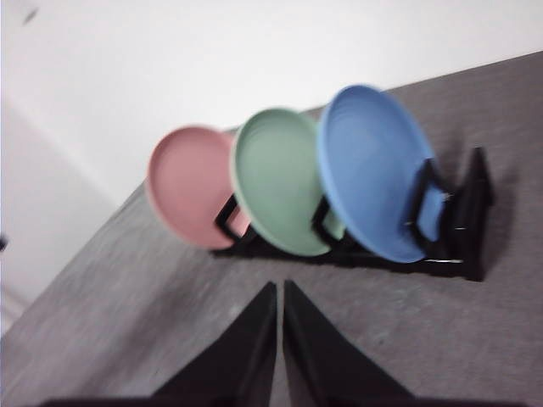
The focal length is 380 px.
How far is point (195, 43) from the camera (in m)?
0.887
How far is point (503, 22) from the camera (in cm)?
60.4
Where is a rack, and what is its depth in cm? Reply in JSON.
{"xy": [453, 256], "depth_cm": 39.0}
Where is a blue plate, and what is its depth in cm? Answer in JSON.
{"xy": [374, 148], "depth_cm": 43.6}
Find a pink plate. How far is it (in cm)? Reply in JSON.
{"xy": [187, 182], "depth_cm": 59.4}
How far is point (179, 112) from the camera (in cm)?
108.7
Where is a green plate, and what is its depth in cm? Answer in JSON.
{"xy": [277, 191], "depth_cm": 47.9}
